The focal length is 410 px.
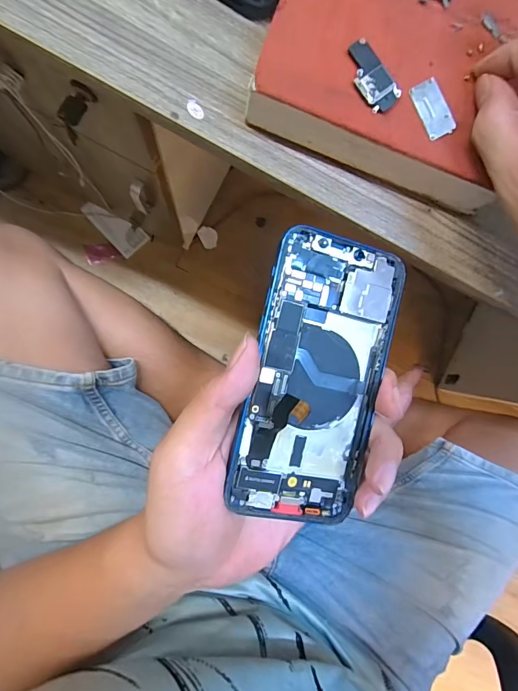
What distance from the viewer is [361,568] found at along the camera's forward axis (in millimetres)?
432

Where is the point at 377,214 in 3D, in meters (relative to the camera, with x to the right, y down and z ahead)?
(0.077, -0.086, 0.266)

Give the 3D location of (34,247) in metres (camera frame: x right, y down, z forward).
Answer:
(-0.208, -0.091, 0.378)

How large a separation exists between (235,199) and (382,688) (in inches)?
35.91

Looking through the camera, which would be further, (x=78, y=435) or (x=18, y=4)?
(x=78, y=435)

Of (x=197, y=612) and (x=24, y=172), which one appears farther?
(x=24, y=172)

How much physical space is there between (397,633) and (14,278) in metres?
0.500

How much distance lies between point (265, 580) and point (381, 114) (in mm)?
381

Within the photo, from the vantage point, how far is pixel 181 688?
0.762 feet

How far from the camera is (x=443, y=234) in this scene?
0.889 feet

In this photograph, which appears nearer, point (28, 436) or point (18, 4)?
point (18, 4)

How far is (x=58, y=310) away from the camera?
367 millimetres

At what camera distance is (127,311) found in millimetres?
418

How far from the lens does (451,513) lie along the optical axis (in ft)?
1.542

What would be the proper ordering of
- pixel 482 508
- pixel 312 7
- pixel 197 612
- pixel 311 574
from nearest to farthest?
1. pixel 312 7
2. pixel 197 612
3. pixel 311 574
4. pixel 482 508

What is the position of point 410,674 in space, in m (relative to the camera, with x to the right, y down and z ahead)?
(0.153, 0.332, 0.412)

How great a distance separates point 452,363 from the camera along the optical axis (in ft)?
3.435

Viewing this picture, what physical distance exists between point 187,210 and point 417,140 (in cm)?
80.4

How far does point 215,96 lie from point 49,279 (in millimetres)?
221

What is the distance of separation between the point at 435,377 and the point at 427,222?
88.1 centimetres

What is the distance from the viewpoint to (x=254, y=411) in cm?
20.4

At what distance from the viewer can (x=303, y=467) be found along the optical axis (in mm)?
217

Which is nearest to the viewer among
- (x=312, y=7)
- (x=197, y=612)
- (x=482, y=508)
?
(x=312, y=7)
